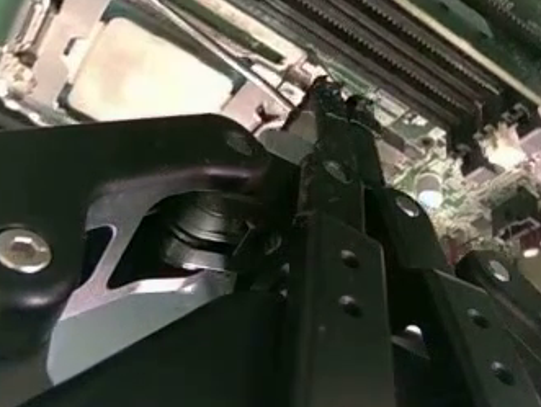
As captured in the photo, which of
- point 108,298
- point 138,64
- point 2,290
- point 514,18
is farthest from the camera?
point 138,64

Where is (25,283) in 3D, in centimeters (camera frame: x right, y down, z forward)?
(-2.6, 0.8, 6.9)

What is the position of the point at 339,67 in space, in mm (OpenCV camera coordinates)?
(19, -38, 180)

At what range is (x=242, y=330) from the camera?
8.0 cm

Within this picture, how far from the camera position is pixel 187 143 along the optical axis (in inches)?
4.06

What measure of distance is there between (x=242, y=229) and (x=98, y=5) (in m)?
0.09

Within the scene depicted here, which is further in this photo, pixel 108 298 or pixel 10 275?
pixel 108 298

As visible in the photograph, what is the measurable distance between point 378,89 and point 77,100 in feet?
0.30

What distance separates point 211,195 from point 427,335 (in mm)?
40

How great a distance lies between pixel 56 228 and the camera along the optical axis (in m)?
0.08

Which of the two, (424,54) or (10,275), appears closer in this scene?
(10,275)

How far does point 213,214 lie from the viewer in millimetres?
109

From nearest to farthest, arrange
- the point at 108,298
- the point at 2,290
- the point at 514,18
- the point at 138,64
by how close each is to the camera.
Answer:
the point at 2,290, the point at 108,298, the point at 514,18, the point at 138,64

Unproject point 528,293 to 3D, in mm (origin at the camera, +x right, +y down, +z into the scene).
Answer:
(46, 16, 116)

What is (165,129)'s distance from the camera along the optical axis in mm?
103

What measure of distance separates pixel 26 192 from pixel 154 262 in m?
0.03

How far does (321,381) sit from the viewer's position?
2.71 inches

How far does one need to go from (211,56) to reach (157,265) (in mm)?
86

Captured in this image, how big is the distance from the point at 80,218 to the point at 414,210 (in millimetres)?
70

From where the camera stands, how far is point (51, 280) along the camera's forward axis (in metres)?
0.07

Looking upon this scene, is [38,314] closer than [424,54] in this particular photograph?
Yes

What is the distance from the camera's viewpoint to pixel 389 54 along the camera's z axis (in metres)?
0.17

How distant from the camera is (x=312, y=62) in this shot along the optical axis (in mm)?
177
